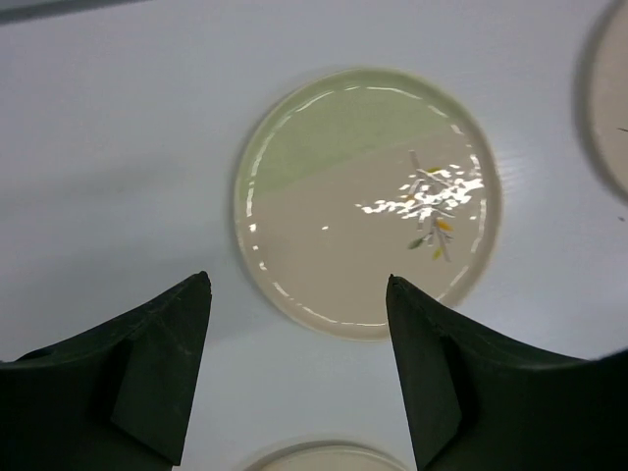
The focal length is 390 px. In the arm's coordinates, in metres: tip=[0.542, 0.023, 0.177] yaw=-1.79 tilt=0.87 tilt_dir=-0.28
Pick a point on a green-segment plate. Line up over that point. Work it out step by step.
Green-segment plate: pixel (367, 182)
Where the gripper would land: (292, 258)
Gap right in the picture ≈ 0.059 m
Gap up in the picture ≈ 0.059 m
Picture right, in the arm's axes = (cos(yaw), sin(yaw)) = (cos(-1.79), sin(-1.79)) = (-0.217, -0.976)
Picture up, in the arm's axes = (-sin(yaw), cos(yaw)) = (0.976, -0.217)
Move = gap right · picture right + gap up · picture up = 0.059 · (-0.217, -0.976) + 0.059 · (0.976, -0.217) = (0.045, -0.070) m
Goal = tip + move = (0.542, 0.023) + (0.045, -0.070) = (0.587, -0.047) m
Length of the move = √(0.045² + (-0.070)²) = 0.083 m
Already lined up (within 0.02 m)? 0.083 ≥ 0.02, so no
